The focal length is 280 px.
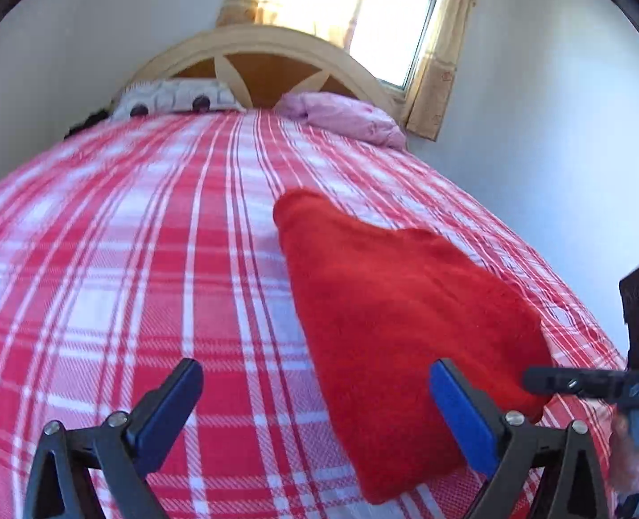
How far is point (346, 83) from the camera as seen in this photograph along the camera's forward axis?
1.389 metres

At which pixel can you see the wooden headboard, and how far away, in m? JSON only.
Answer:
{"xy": [277, 54], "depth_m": 1.212}

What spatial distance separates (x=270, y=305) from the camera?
0.715ft

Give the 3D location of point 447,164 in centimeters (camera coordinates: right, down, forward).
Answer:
(100.7, -76.6, 189.1)

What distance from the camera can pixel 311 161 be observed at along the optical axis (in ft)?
2.009

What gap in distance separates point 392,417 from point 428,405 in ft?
0.061

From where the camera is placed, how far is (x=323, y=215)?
0.258 meters

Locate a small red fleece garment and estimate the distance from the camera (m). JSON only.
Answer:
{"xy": [394, 318], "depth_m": 0.155}

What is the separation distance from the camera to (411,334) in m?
0.145

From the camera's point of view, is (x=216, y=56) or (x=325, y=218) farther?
(x=216, y=56)

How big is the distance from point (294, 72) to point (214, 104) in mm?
597

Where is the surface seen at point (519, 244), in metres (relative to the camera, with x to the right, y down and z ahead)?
(0.566, -0.056, 0.620)

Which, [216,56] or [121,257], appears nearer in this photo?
[121,257]

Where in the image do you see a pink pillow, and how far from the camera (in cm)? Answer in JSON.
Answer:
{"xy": [344, 114], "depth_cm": 110.4}

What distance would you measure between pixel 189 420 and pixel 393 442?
0.112m

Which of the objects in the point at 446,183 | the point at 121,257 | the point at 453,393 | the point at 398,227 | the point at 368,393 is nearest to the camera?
the point at 453,393

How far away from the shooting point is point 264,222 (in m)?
0.318

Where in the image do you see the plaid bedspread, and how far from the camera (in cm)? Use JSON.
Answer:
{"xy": [121, 254], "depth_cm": 21.2}

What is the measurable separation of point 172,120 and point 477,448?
111.2cm

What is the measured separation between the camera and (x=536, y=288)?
0.420 meters

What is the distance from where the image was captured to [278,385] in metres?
0.162

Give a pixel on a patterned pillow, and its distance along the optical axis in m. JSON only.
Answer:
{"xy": [175, 97], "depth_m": 0.879}

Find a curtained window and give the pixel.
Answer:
(394, 27)
